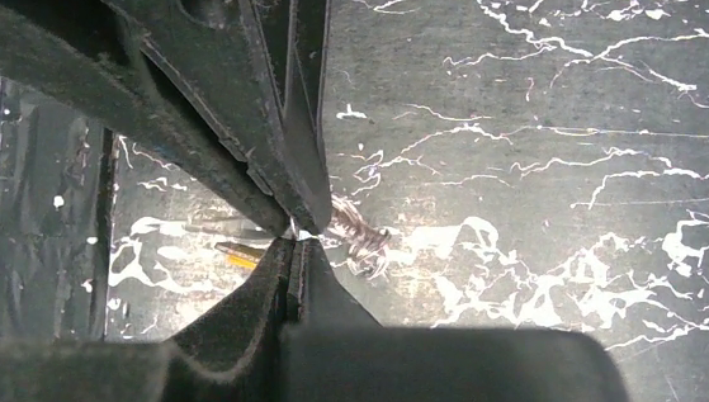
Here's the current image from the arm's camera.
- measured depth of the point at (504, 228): 12 in
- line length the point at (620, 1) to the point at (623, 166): 4 in
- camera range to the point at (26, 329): 12 in
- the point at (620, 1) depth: 13 in
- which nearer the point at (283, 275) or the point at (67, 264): the point at (283, 275)
